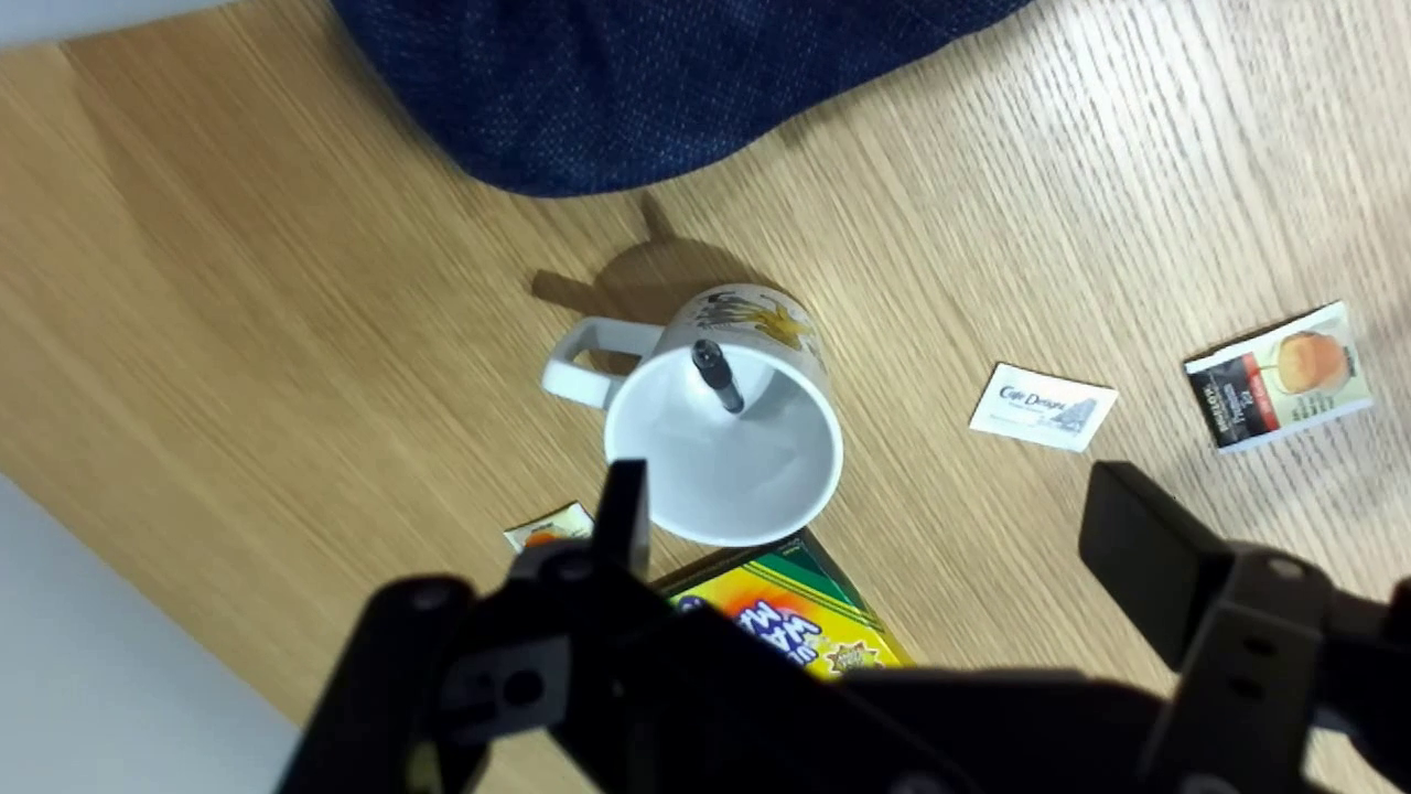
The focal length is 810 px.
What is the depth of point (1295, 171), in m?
0.324
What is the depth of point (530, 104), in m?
0.295
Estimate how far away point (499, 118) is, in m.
0.291
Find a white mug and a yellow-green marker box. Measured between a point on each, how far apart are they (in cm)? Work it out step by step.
White mug: pixel (721, 464), depth ≈ 37.7 cm
Yellow-green marker box: pixel (793, 612), depth ≈ 45.9 cm
Offset in the image plane ≈ 9.9 cm
Depth offset = 45.9 - 37.7 = 8.2 cm
Total distance = √(offset in the image plane² + depth offset²) = √(9.9² + 8.2²) = 12.9 cm
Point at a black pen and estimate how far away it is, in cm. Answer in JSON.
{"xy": [717, 374], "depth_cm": 30.6}
